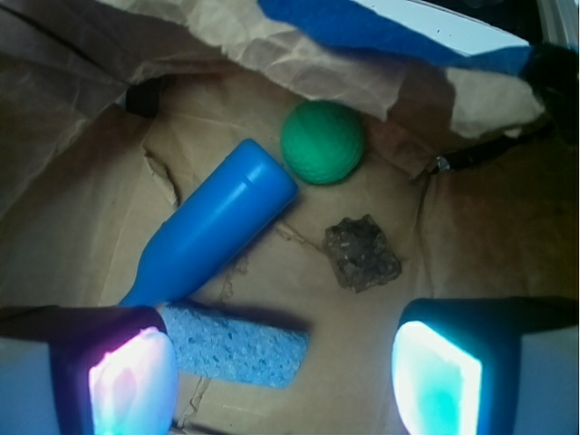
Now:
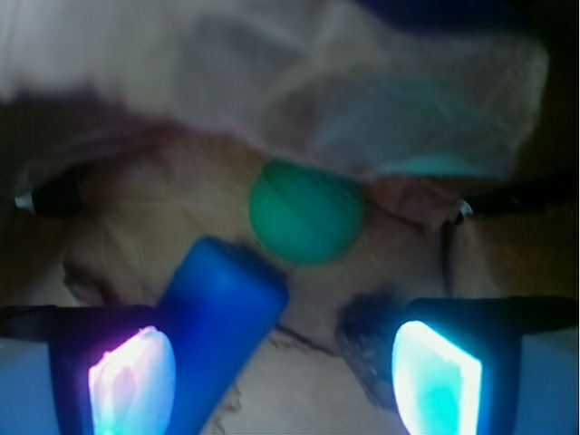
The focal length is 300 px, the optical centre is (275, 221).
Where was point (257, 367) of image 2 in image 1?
[264, 249]
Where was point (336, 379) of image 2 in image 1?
[319, 270]
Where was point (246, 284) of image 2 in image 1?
[271, 170]
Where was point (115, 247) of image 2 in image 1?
[178, 146]
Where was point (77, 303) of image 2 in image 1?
[143, 180]
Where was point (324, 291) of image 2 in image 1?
[324, 207]
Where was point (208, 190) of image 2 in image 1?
[253, 117]
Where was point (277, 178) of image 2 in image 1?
[306, 113]
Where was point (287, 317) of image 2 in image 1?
[293, 220]
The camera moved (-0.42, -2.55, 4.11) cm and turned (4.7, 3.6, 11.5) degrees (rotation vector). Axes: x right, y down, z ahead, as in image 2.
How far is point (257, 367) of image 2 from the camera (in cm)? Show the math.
Match in image 1: (264, 249)
Lens distortion: small
Without the rotation = (264, 249) rotated by (-4.7, -3.6, -11.5) degrees = (253, 278)
Shift in y = 278 - 367 = -89 px
Pixels from centre = 278 - 221 = 57 px
Depth = (focal length * move down - pixels from centre * move ahead) / shift = (300 * (-2.55) - 57 * 4.11) / (-89) = (-765 - 234.27) / (-89) = -999.27 / (-89) = 11.2 cm
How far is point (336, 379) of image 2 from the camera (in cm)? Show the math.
Match in image 1: (319, 270)
Lens distortion: small
Without the rotation = (319, 270) rotated by (-4.7, -3.6, -11.5) degrees = (312, 287)
Shift in y = 287 - 379 = -92 px
Pixels from centre = 287 - 221 = 66 px
Depth = (focal length * move down - pixels from centre * move ahead) / shift = (300 * (-2.55) - 66 * 4.11) / (-92) = (-765 - 271.26) / (-92) = -1036.26 / (-92) = 11.3 cm
